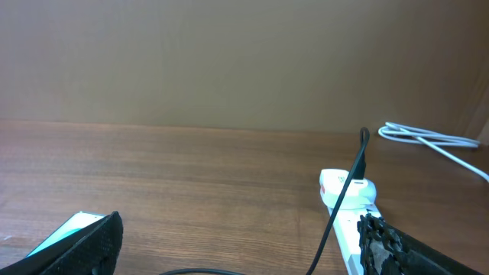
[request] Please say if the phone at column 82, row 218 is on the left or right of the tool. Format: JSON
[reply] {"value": "left"}
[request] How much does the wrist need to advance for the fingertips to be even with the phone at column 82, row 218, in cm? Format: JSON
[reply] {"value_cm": 19.0}
